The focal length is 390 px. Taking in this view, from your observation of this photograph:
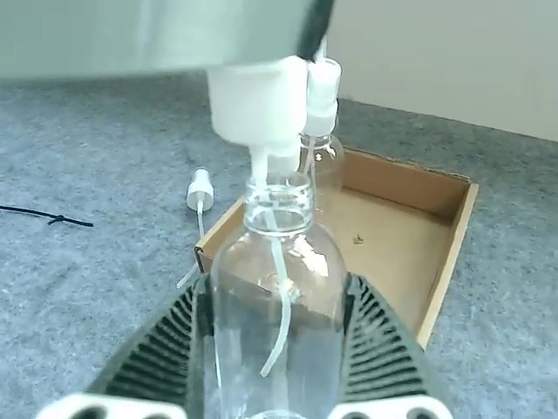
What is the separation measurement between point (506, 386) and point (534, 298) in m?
0.074

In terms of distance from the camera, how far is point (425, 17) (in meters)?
0.401

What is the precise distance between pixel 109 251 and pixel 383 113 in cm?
33.1

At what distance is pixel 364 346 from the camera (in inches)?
3.71

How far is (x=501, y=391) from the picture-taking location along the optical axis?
22.4 centimetres

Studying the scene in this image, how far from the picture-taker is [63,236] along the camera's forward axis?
1.062 feet

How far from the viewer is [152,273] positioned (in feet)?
0.961

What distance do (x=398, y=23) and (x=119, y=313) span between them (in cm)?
38.2

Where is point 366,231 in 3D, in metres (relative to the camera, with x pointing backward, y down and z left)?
(-0.319, 0.018, -0.063)

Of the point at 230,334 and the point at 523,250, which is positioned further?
the point at 523,250

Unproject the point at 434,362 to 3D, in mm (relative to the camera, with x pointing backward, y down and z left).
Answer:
(-238, 92, -88)

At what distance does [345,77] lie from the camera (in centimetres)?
47.7

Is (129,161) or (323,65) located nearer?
(323,65)

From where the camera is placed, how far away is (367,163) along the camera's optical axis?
13.15 inches

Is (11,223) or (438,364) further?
(11,223)

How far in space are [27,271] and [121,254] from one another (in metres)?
0.068

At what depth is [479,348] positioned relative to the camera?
24.4 cm

